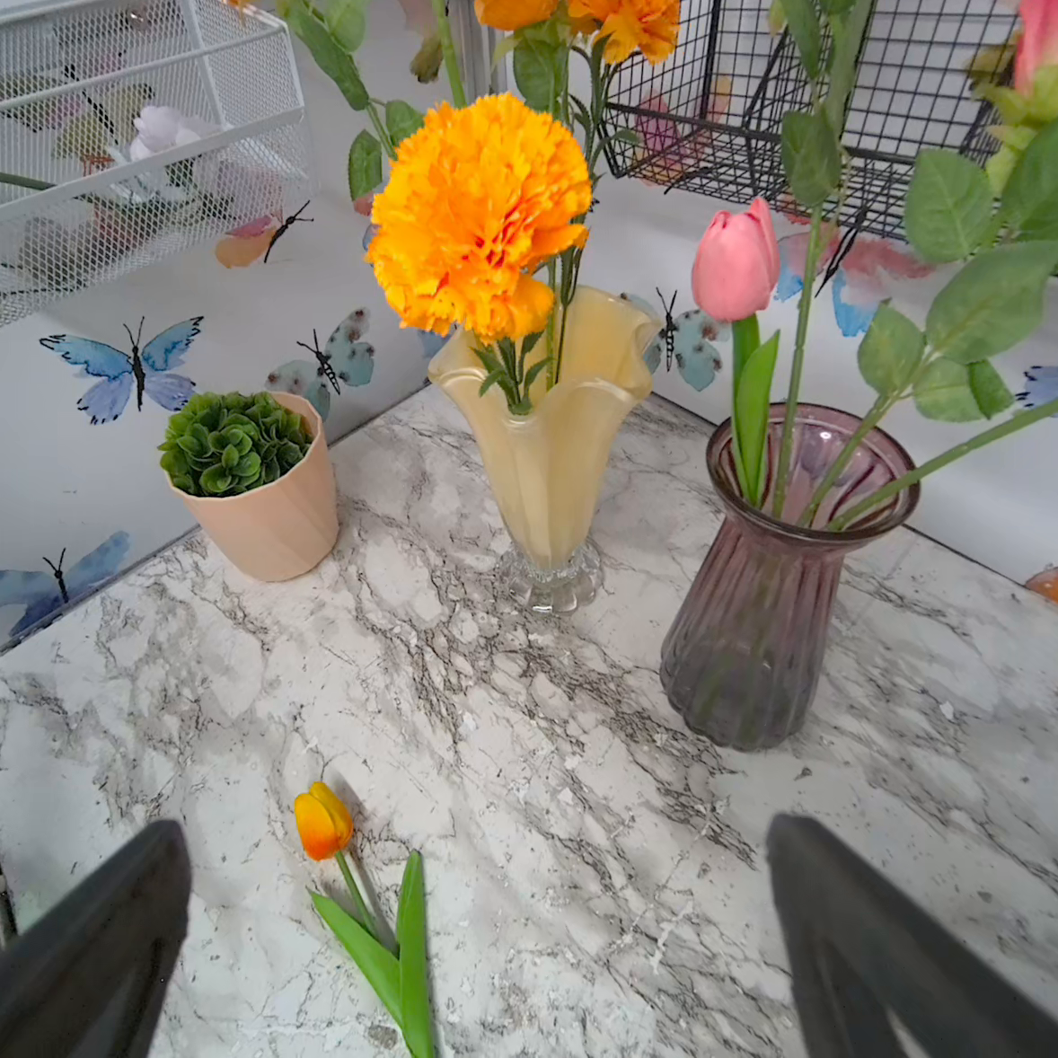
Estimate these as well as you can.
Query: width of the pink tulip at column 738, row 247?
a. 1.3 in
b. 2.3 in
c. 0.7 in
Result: a. 1.3 in
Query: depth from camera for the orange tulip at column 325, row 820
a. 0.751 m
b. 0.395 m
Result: b. 0.395 m
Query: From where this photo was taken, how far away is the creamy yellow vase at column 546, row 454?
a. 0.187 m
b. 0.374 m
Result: b. 0.374 m
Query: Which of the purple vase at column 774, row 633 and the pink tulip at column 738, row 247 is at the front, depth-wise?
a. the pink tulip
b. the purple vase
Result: a. the pink tulip
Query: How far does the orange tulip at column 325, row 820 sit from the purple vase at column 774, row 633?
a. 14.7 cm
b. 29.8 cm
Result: b. 29.8 cm
